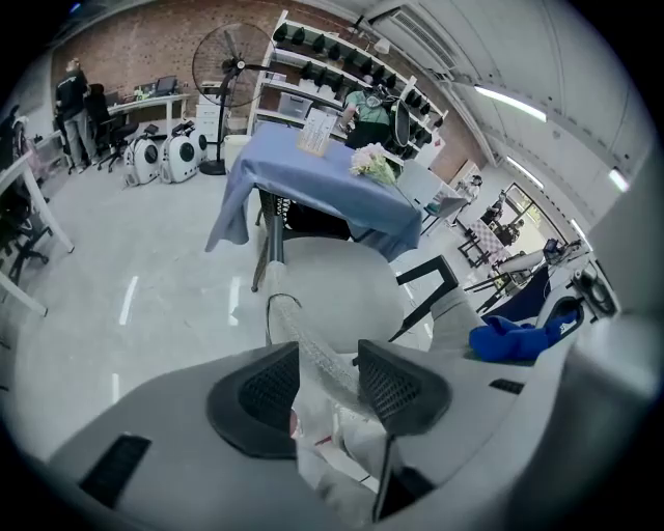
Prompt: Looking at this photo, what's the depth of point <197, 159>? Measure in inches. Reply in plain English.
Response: In camera coordinates, point <197, 159> has a depth of 44.6 in.

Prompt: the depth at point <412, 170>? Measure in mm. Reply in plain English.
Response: Point <412, 170> sits 1669 mm from the camera.

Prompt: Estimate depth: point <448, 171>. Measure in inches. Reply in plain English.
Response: The estimated depth of point <448, 171> from the camera is 138.5 in.

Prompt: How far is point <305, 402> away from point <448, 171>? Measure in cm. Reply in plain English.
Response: The direct distance between point <305, 402> and point <448, 171> works out to 581.6 cm.

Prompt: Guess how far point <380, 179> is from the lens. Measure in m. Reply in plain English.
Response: Seen from the camera, point <380, 179> lies at a depth of 0.490 m.

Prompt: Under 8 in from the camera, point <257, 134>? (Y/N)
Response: N

